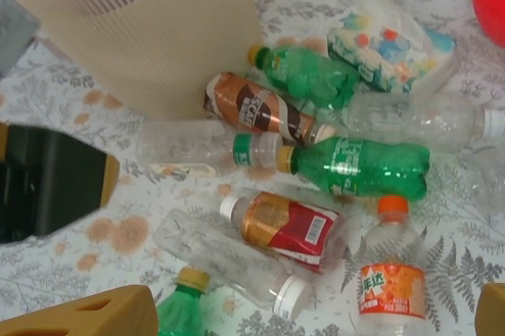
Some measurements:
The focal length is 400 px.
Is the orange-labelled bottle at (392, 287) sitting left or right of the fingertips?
right

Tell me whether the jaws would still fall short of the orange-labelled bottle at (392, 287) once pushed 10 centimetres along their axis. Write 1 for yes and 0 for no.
1

